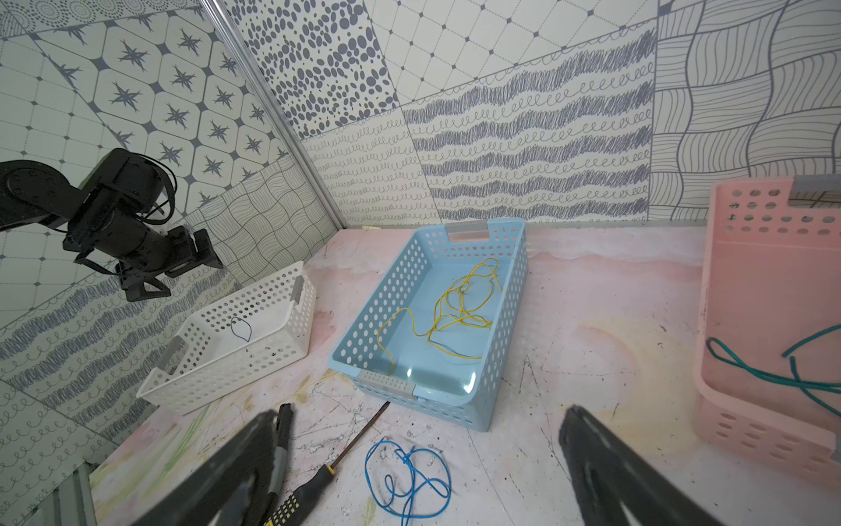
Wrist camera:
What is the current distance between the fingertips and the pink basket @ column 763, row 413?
25 centimetres in a straight line.

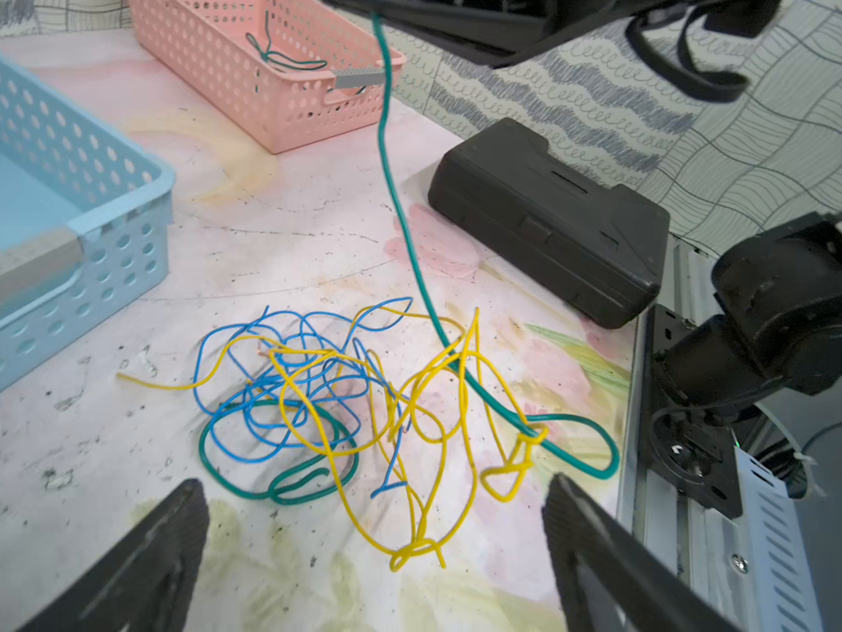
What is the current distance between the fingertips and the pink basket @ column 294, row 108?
37 centimetres in a straight line.

